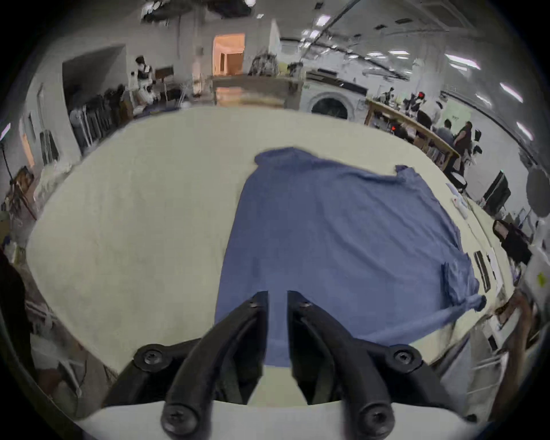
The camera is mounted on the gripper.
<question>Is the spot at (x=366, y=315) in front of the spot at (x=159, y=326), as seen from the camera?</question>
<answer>No.</answer>
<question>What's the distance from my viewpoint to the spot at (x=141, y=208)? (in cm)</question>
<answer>24.3 centimeters.</answer>
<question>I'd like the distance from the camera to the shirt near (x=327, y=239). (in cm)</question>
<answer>26.1 centimeters.</answer>
